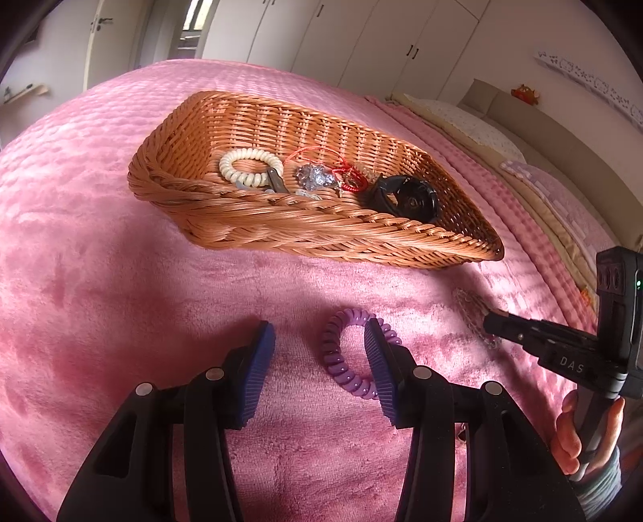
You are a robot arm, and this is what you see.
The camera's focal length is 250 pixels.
For this image, is the spot at pixel (324,319) less than 0.06 m away from the camera?
No.
For this image, is the spot at pixel (140,269) less than 0.08 m away from the camera?
No.
For this image, is the spot at pixel (395,471) less than 0.2 m away from the camera?
Yes.
For this image, is the spot at pixel (427,147) less than 0.9 m away from the camera?
Yes.
For this image, is the spot at pixel (286,263) less than 0.1 m away from the camera?
No.
For this image, is the spot at pixel (241,392) less than 0.1 m away from the camera?
Yes.
